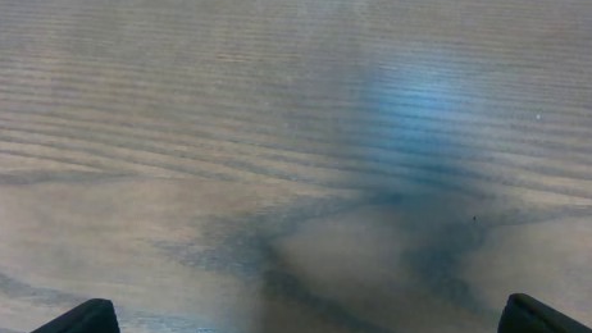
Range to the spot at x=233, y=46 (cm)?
25.4 centimetres
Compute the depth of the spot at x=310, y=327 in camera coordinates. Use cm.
18.5 centimetres
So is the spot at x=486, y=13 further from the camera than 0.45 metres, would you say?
No
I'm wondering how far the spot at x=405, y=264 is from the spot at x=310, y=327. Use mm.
53 millimetres
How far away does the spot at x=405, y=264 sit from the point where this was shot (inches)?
7.7 inches
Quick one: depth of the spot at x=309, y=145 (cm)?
22.3 centimetres
